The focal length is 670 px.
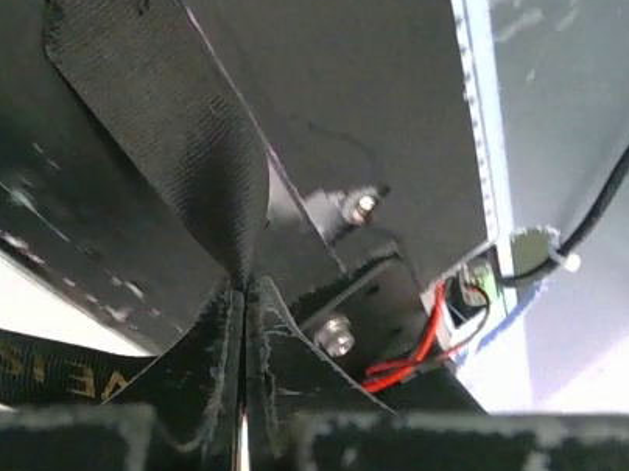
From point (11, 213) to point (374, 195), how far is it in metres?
0.107

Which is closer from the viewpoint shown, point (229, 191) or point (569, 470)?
point (569, 470)

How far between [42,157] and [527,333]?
305 millimetres

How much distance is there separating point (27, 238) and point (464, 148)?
13.6cm

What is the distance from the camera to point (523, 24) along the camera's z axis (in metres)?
0.191

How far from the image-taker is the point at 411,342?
285 mm

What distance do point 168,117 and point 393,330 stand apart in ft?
0.523

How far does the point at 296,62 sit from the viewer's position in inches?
6.01

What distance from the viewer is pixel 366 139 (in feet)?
0.608

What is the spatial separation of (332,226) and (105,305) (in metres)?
0.071

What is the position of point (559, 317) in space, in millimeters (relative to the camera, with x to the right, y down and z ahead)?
(137, 46, 393)

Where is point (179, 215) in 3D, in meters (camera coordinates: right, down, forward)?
(-0.032, -0.005, 0.157)

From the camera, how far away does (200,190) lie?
0.496 ft

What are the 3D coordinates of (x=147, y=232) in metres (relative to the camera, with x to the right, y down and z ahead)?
(-0.042, -0.001, 0.165)

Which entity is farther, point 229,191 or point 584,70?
point 584,70

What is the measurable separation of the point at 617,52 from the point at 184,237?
16.0cm

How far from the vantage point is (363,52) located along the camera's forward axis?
6.39 inches

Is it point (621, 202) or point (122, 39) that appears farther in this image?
point (621, 202)

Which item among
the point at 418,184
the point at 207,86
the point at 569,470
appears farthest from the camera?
the point at 418,184

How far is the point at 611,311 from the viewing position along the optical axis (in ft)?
1.455

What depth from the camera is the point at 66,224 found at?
0.487 ft

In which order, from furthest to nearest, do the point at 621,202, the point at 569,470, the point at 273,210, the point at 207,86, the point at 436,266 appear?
the point at 621,202, the point at 436,266, the point at 273,210, the point at 207,86, the point at 569,470

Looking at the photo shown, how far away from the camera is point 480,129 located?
21.5cm
